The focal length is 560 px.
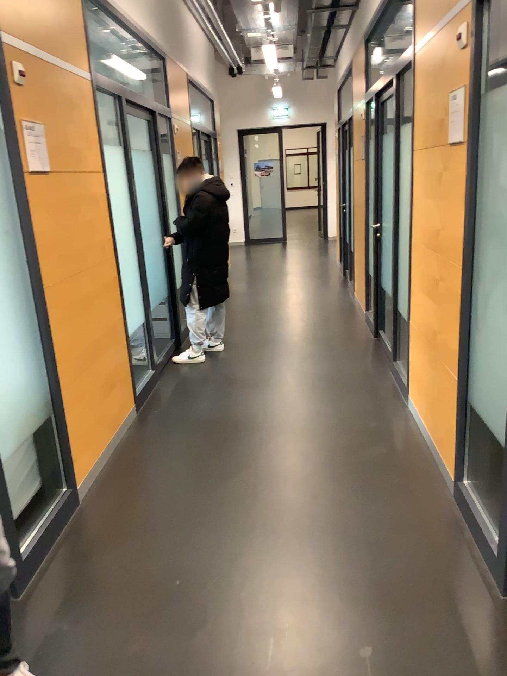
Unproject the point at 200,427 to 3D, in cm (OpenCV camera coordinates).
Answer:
(-32, 61, 350)

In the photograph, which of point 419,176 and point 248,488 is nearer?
point 248,488

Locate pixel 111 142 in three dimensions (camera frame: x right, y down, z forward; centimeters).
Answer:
(-89, -118, 353)

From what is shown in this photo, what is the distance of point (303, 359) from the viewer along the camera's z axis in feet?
15.2

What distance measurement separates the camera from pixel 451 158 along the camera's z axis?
2.56 meters

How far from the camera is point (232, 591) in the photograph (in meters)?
2.09

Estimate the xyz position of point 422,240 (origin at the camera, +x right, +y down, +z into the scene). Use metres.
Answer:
(0.95, -0.50, 3.14)

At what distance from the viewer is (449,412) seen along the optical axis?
255cm

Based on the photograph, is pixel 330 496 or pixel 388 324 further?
pixel 388 324

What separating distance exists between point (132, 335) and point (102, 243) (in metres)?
0.92

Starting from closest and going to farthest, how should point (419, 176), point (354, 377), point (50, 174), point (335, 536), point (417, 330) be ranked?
point (335, 536), point (50, 174), point (419, 176), point (417, 330), point (354, 377)

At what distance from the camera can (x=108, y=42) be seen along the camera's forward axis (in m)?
3.56

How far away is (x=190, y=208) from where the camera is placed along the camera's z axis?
15.5ft

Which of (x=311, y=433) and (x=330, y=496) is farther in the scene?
(x=311, y=433)

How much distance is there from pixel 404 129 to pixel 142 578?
3537 mm

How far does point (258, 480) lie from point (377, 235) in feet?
9.37

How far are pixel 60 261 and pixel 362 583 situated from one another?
6.26 feet

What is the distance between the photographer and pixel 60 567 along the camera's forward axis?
2.29 meters

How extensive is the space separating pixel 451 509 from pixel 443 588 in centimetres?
49

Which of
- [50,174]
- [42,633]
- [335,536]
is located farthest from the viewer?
[50,174]

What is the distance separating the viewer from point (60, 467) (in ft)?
8.47

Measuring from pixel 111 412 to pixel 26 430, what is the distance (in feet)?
3.30

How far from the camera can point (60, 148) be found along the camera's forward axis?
2.69 m
